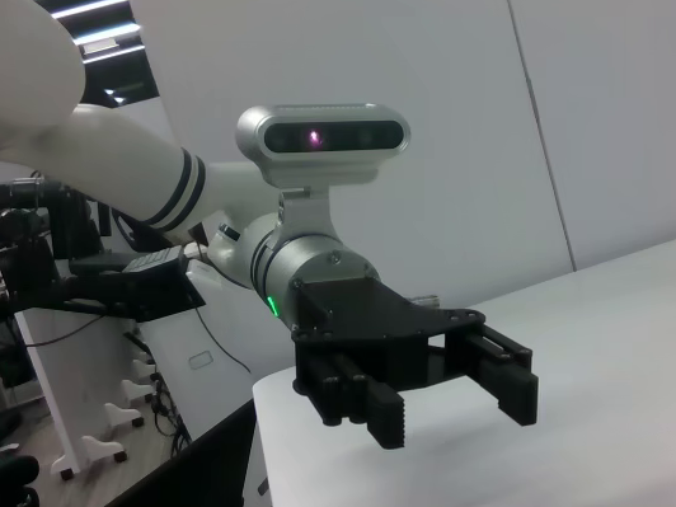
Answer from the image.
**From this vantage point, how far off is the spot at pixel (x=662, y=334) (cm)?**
It's roughly 63.9 cm from the lens.

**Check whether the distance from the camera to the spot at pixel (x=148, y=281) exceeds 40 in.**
yes

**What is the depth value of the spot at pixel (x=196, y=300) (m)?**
I'd say 1.868 m.

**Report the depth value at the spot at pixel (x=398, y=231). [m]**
It's 0.923 m away.

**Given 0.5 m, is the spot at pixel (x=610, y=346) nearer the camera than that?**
no

